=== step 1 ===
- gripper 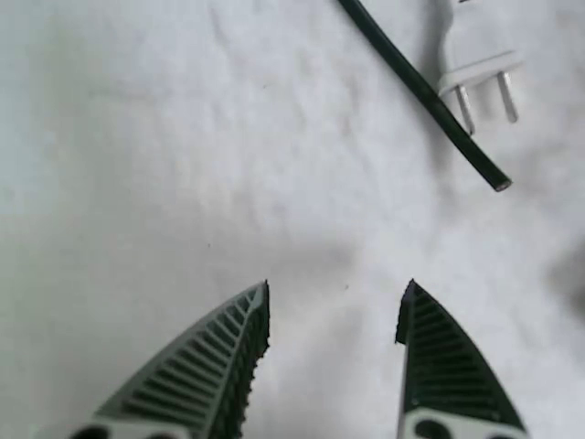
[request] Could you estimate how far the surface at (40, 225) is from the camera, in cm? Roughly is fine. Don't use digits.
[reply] Sixteen centimetres.
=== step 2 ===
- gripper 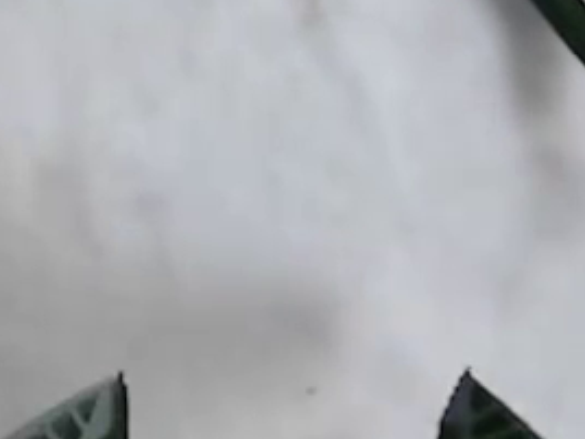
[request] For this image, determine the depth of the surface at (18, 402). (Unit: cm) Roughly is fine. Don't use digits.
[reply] Fifteen centimetres.
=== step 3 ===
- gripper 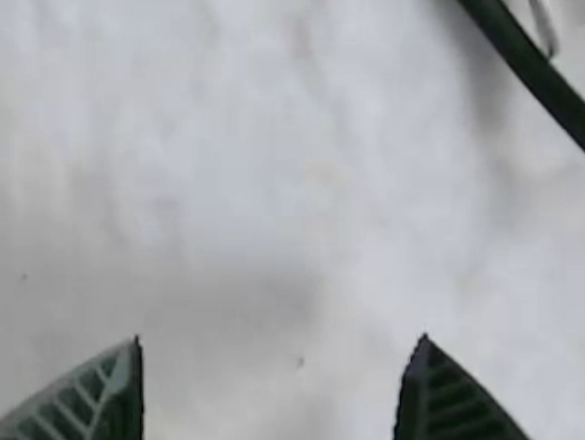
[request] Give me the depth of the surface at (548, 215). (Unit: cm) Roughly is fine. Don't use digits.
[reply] Fourteen centimetres.
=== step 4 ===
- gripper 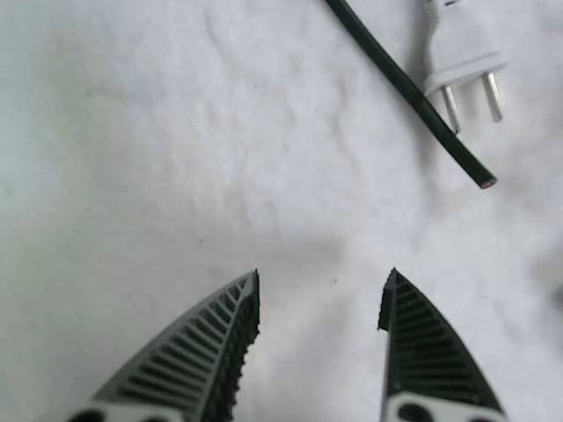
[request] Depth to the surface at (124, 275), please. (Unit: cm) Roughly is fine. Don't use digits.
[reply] Sixteen centimetres.
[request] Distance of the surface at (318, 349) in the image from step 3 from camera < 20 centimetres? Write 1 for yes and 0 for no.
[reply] 1
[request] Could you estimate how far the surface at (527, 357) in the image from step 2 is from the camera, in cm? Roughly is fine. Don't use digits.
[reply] Fourteen centimetres.
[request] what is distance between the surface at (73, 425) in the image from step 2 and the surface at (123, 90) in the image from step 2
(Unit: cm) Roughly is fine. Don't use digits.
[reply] Five centimetres.
